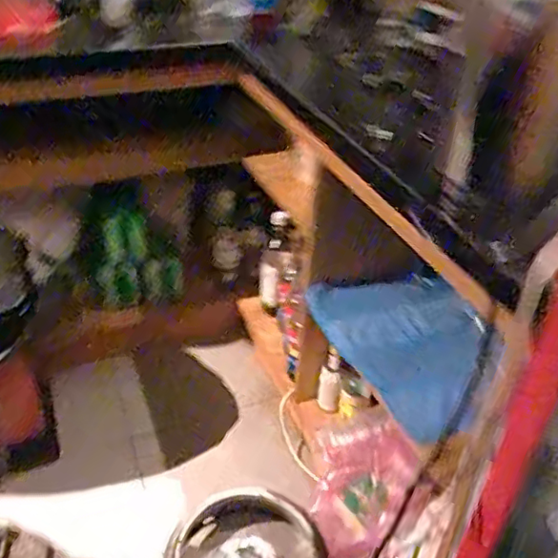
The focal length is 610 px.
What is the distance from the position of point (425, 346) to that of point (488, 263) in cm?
40.0

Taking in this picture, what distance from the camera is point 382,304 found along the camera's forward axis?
109.8cm

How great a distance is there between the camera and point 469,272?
2.189ft

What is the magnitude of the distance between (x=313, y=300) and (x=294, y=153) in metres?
0.307

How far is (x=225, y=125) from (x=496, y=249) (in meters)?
0.888

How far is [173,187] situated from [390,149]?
0.955 metres

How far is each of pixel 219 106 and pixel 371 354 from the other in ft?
2.139

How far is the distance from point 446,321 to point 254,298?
685 millimetres

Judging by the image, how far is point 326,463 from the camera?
3.765ft

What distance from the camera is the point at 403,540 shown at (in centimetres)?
101.5

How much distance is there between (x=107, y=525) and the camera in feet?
4.058

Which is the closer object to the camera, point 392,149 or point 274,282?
point 392,149

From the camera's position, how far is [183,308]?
65.59 inches

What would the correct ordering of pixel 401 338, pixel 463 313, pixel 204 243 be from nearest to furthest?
pixel 463 313
pixel 401 338
pixel 204 243

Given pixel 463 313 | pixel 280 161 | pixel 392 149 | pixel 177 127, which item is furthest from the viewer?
pixel 177 127

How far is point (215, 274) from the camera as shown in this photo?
161.8 cm

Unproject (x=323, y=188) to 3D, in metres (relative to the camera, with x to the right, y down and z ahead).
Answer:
(0.092, -0.185, 1.242)

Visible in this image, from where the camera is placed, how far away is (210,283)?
1629 millimetres

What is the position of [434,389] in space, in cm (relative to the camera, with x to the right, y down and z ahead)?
(25.2, 17.9, 98.4)

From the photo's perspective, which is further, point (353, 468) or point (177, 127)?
point (177, 127)

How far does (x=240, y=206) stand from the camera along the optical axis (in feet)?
4.829

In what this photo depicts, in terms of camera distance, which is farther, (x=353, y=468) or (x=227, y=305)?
(x=227, y=305)

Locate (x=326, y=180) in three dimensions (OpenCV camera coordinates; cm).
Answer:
(9.4, -19.4, 120.0)
